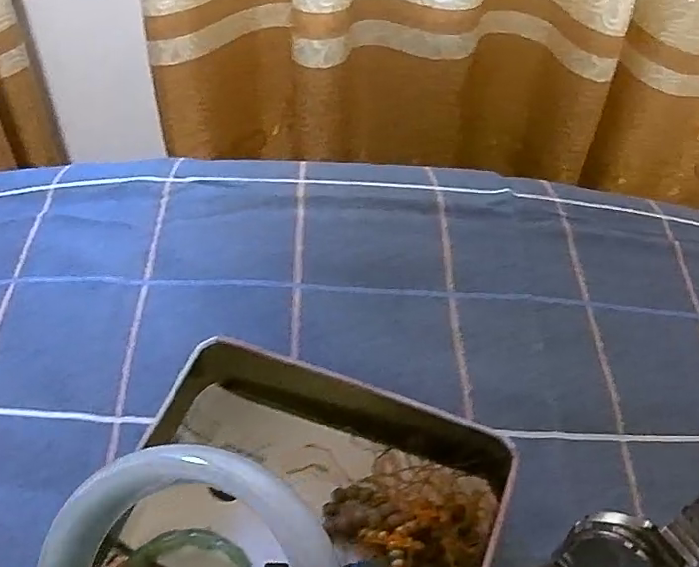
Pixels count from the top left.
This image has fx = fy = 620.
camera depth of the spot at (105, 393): 29.9 centimeters
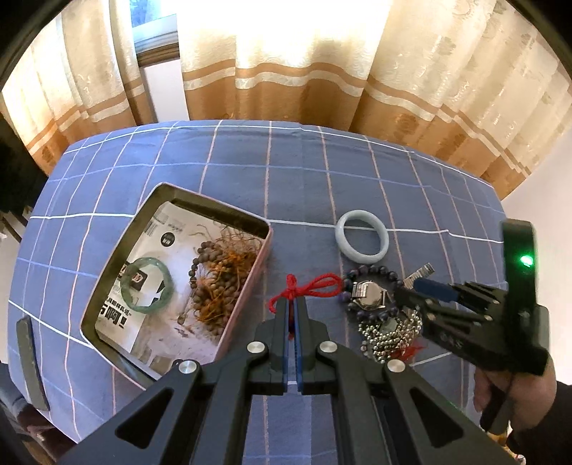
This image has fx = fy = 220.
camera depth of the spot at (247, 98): 51.7 centimeters
